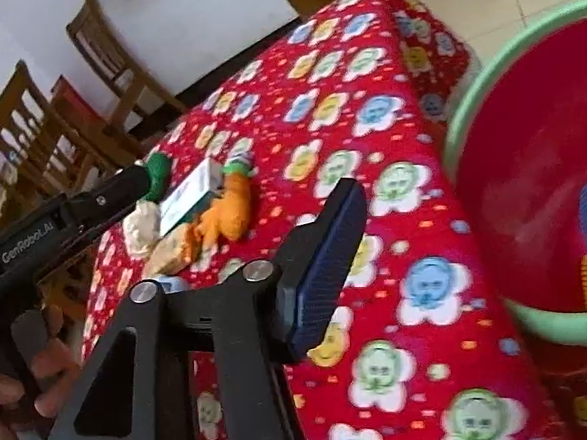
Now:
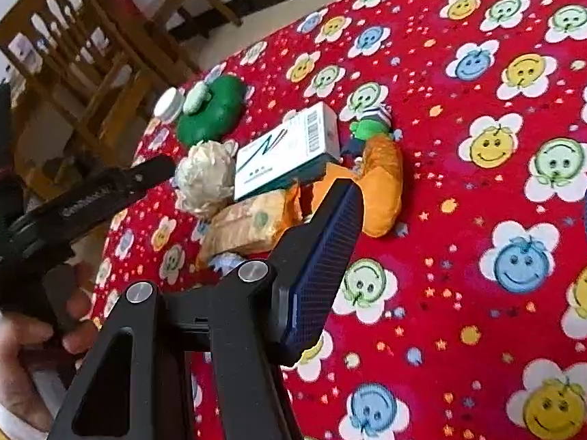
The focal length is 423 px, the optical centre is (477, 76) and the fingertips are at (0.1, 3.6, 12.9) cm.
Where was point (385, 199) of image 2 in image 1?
[233, 210]
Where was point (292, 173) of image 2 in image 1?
[192, 210]
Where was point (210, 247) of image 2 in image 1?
[148, 273]
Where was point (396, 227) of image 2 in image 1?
[247, 233]
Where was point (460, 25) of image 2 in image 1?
[299, 82]
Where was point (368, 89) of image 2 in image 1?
[241, 143]
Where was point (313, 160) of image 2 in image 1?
[202, 198]
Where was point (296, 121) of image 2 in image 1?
[194, 174]
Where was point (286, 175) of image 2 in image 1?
[188, 212]
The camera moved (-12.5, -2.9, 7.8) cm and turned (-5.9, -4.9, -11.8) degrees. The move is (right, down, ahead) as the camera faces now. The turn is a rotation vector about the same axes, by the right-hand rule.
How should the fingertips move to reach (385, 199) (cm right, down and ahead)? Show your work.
Same point in image 1: (233, 210)
Lens distortion: too large to triangulate
Depth ~ 21.3 cm
Right of the camera ~ -4.8 cm
Down from the camera ~ 6.5 cm
Offset = (right, down, depth) - fingertips = (-4.8, 6.5, 21.3) - (0.1, 3.6, 12.9) = (-4.9, 2.9, 8.4) cm
Between the fingers? no
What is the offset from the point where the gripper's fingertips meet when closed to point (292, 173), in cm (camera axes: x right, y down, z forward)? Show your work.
Same point in image 1: (192, 210)
Lens distortion: too large to triangulate
Depth ~ 25.9 cm
Right of the camera ~ -12.4 cm
Down from the camera ~ 6.5 cm
Offset = (right, down, depth) - fingertips = (-12.4, 6.5, 25.9) - (0.1, 3.6, 12.9) = (-12.5, 2.9, 13.0) cm
Between the fingers? no
